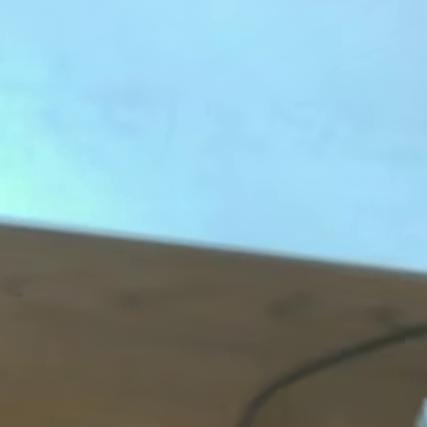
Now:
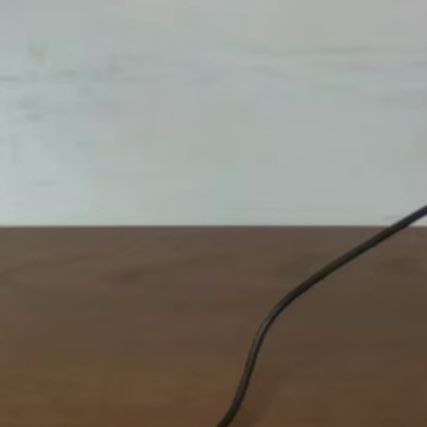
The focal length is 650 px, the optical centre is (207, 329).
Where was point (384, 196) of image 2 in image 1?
[379, 240]
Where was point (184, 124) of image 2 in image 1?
[198, 152]
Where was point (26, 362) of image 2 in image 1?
[32, 391]
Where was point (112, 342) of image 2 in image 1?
[112, 377]
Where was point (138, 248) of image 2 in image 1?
[141, 266]
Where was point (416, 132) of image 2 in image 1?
[418, 188]
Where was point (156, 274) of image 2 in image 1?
[157, 301]
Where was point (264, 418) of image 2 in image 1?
out of view
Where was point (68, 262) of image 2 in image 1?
[74, 275]
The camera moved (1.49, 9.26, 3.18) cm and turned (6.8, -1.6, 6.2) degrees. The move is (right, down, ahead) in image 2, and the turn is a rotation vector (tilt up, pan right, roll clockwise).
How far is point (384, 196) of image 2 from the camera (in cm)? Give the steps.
In image 1: (379, 240)
Lens distortion: small
With the camera's turn undone = (379, 240) rotated by (-6.8, 1.6, -6.2) degrees = (390, 298)
Shift in y = 298 - 196 = 102 px
Pixels from centre = 298 - 329 = -31 px
Depth = (focal length * move down - pixels from centre * move ahead) / shift = (650 * 9.26 - (-31) * 3.18) / 102 = (6019 - (-98.58)) / 102 = 6117.58 / 102 = 60.0 cm
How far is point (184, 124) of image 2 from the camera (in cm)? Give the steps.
In image 1: (198, 152)
Lens distortion: small
With the camera's turn undone = (198, 152) rotated by (-6.8, 1.6, -6.2) degrees = (202, 234)
Shift in y = 234 - 124 = 110 px
Pixels from centre = 234 - 329 = -95 px
Depth = (focal length * move down - pixels from centre * move ahead) / shift = (650 * 9.26 - (-95) * 3.18) / 110 = (6019 - (-302.1)) / 110 = 6321.1 / 110 = 57.5 cm
